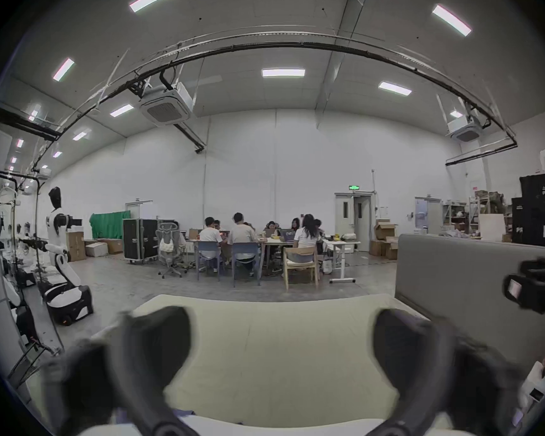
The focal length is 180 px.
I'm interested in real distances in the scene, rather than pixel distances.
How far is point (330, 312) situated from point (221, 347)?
2.395ft

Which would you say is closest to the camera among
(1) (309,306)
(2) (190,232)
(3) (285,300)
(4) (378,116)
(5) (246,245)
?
(1) (309,306)

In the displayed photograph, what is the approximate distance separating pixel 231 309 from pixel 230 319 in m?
0.148

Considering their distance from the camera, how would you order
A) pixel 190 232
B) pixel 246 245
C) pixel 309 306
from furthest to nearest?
1. pixel 190 232
2. pixel 246 245
3. pixel 309 306

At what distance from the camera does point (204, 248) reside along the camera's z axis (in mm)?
3353

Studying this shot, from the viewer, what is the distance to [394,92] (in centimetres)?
424.9

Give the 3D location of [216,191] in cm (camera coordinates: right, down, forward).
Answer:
(-200.0, -95.6, 622.4)

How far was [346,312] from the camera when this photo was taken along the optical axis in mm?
1021

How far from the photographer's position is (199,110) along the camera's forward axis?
5929 mm

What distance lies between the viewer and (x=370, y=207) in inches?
240.38

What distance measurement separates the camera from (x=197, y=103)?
540.6 centimetres

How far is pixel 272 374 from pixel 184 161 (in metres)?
7.298

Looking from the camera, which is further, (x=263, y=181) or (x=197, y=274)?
(x=263, y=181)

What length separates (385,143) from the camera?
19.716ft

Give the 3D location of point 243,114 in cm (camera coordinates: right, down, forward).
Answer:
(-117.2, -405.0, 626.3)

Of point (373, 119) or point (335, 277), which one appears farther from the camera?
point (373, 119)

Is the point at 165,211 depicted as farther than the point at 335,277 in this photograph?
Yes

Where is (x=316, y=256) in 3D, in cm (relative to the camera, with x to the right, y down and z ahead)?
(75.7, 66.9, 300.7)

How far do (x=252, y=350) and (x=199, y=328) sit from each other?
373 millimetres

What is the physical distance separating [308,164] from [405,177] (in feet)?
13.791

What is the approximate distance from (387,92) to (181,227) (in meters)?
8.893

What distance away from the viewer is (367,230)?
6.220 meters

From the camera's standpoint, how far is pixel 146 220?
447.1 cm
